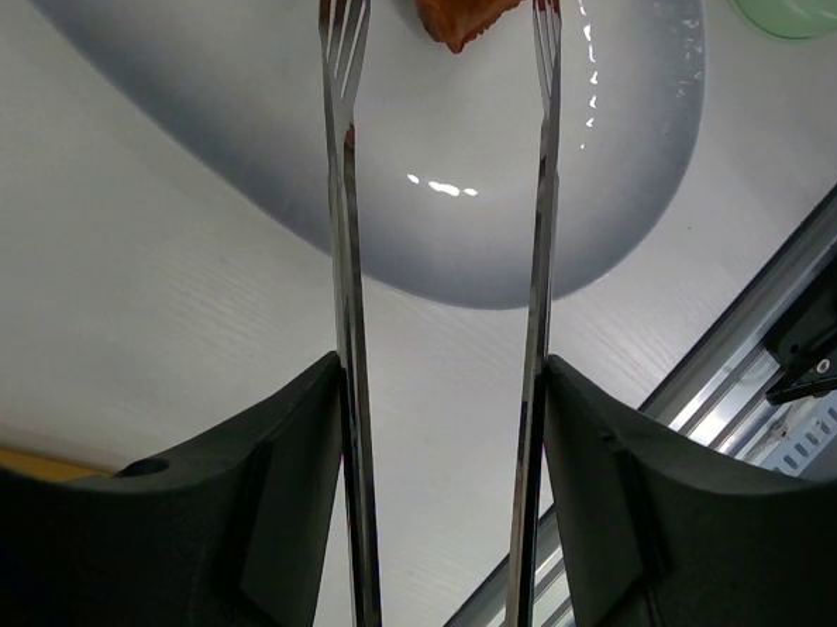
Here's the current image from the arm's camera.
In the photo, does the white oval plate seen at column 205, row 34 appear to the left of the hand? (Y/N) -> Y
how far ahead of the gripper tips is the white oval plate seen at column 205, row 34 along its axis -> 11.2 centimeters
